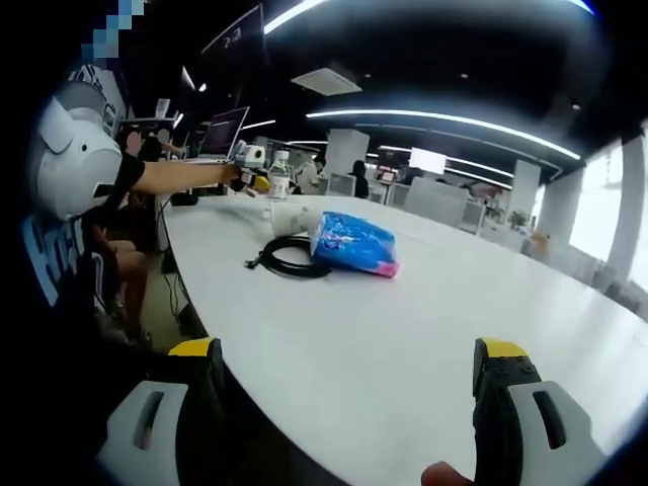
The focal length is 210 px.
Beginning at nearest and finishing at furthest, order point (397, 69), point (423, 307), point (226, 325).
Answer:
point (226, 325) < point (423, 307) < point (397, 69)

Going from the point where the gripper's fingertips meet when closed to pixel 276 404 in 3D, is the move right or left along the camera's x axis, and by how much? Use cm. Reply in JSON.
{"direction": "left", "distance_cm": 5.7}

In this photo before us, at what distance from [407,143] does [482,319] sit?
5.738 metres

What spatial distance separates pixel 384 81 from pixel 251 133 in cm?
389.2

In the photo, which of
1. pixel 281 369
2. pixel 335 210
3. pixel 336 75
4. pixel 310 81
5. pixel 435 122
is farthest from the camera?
pixel 435 122

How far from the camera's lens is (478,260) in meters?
0.540

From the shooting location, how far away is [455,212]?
1.378 meters

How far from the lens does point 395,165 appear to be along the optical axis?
4.252m

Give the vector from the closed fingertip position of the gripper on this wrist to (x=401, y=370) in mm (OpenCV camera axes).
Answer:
(41, 53, 36)

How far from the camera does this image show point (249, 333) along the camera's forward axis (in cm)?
17.3

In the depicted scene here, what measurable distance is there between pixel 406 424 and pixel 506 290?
41.4 cm

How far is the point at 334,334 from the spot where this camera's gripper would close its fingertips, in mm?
79

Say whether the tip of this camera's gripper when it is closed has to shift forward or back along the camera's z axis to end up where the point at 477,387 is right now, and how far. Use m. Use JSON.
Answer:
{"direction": "back", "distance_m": 0.058}

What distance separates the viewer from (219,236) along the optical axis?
14.54 inches

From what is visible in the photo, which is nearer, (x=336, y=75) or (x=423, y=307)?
(x=423, y=307)

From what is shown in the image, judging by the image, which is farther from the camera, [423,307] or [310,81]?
[310,81]

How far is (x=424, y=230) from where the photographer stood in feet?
2.588

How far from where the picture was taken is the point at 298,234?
0.428 m

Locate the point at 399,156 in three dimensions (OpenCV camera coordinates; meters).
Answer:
(1.239, -1.997, 4.272)

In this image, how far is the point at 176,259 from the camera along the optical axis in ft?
0.832

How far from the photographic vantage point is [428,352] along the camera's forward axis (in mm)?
187

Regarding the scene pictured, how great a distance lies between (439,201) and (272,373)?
62.82 inches

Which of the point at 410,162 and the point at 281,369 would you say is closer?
the point at 281,369

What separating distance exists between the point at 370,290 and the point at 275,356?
0.168m

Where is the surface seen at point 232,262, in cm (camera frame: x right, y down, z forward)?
(-16.3, 2.2, 28.7)

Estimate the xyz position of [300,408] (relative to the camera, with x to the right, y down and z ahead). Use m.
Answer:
(-0.029, 0.111, 0.116)

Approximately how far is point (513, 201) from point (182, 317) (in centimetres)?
658.6
